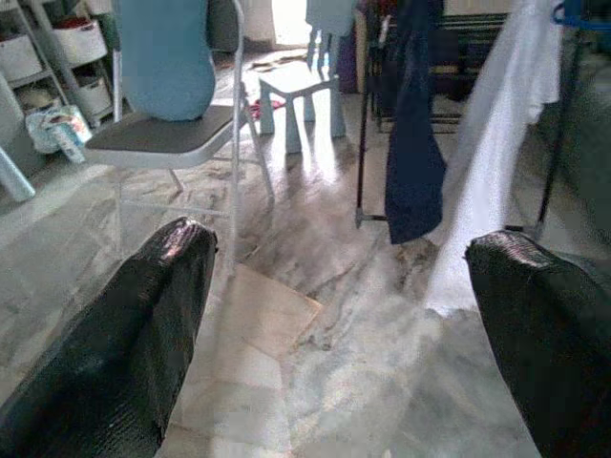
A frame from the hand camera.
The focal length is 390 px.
Operator: Would the spot at (x=116, y=197) be more than 80 cm from the camera in this shot?
[A] No
[B] Yes
Robot: B
Operator: What is the distance between the spot at (x=210, y=88) and the spot at (x=549, y=349), measured point to point?
[A] 366.6 cm
[B] 61.9 cm
[C] 112.0 cm
[D] 202.7 cm
Robot: C
Operator: Tell me the distance between the camera and the spot at (x=549, y=349).
[A] 30.3 cm
[B] 6.9 cm
[C] 14.4 cm
[D] 63.4 cm
Robot: B
Operator: Would the spot at (x=326, y=274) be more than 250 cm from the camera in this shot?
[A] No
[B] Yes
Robot: A
Operator: Judging by depth only, is the spot at (x=167, y=397) nearer to the viewer than the spot at (x=345, y=292)?
[A] Yes
[B] No
Robot: A
Operator: Tell me the distance between the spot at (x=116, y=197) and the spot at (x=345, y=292).
[A] 48.6 cm
[B] 30.0 cm
[C] 78.7 cm
Robot: C
